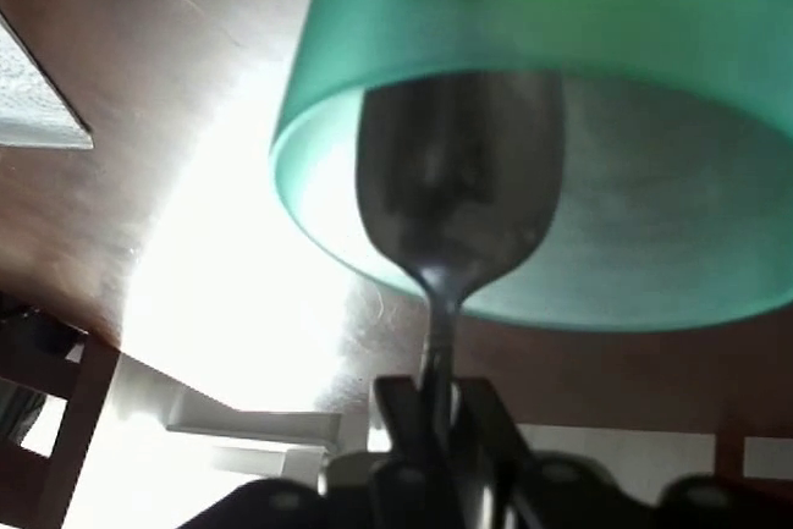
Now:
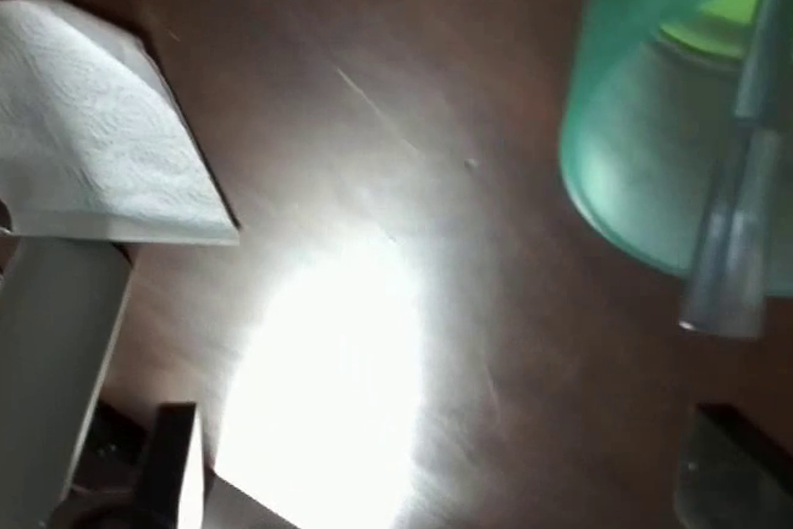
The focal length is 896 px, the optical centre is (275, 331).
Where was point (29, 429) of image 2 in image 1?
out of view
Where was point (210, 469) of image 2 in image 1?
[114, 349]
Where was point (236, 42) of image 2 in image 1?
out of view
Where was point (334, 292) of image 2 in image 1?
[201, 195]
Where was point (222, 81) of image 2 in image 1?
out of view
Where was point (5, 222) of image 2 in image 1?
out of view
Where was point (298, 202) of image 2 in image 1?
[146, 108]
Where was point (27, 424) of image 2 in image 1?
out of view
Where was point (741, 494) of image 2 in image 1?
on the gripper
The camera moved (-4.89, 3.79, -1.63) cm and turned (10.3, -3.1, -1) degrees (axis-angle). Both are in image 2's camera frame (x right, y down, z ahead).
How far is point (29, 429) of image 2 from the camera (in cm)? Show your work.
In image 1: out of view, so can't triangulate
Depth ≈ 49.1 cm
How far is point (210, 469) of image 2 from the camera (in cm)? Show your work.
In image 1: (114, 349)
Lens distortion: small
Corrected for the turn = (114, 349) rotated by (-10.3, 3.1, 1) degrees = (159, 509)
Parallax in x = 159 - 210 = -51 px
Pixels from centre = 159 - 275 = -116 px
Depth = (focal length × move right - pixels from centre × move ahead) / parallax = (896 × (-4.89) - (-116) × (-1.63)) / (-51) = (-4381.44 - 189.08) / (-51) = -4570.52 / (-51) = 89.6 cm
